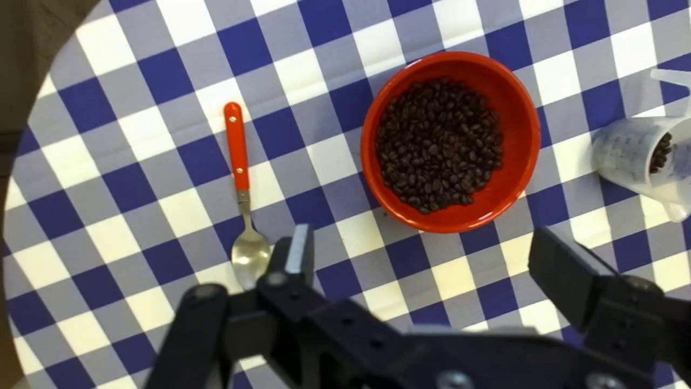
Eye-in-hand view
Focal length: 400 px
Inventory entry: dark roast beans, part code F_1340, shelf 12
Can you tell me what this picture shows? A robot gripper is above a table with a blue and white checkered cloth, where there is a spoon, a red bowl of dark beans and a clear plastic cup or jug.
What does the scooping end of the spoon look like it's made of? Shiny metal
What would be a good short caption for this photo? Dark beans on a checkered table
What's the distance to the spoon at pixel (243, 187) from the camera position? 404 mm.
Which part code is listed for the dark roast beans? F_1340
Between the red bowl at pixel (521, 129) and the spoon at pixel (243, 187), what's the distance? 275 mm.
